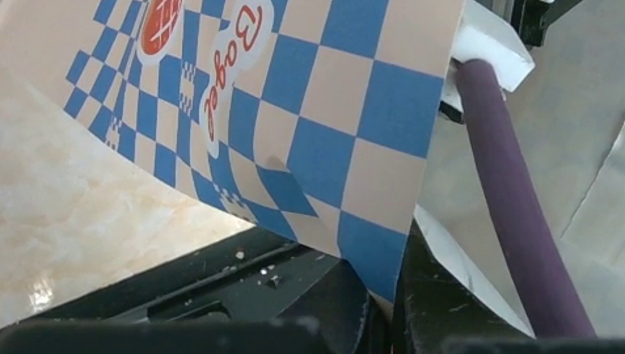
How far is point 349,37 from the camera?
103 mm

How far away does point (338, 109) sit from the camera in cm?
10.4

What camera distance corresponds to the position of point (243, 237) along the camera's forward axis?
1.358 ft

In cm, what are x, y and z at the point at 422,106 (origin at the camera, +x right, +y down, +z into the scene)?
(1.8, -1.2, 9.1)

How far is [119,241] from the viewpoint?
1.278 ft

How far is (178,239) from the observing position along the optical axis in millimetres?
399

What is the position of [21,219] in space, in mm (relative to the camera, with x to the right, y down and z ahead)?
(-174, 25, 370)

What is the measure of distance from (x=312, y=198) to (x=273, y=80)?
0.026m

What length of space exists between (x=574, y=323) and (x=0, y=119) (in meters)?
0.344

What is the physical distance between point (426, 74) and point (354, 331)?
0.042 metres

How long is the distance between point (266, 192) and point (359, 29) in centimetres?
4.0

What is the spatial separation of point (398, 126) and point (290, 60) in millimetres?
31

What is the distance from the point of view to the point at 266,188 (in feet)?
0.397

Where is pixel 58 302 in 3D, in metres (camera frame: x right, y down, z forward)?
(-0.162, 0.080, 0.394)

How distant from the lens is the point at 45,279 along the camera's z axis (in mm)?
386

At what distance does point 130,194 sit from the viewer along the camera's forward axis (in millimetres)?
380

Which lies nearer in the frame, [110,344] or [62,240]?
[110,344]

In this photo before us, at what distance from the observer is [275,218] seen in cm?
12.2

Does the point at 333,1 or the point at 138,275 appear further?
the point at 138,275

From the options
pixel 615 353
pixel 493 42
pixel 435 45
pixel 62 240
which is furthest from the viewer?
pixel 62 240

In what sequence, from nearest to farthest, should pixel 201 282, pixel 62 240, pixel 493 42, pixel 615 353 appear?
pixel 615 353
pixel 493 42
pixel 62 240
pixel 201 282

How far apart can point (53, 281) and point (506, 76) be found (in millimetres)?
349

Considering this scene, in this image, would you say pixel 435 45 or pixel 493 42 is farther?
pixel 493 42
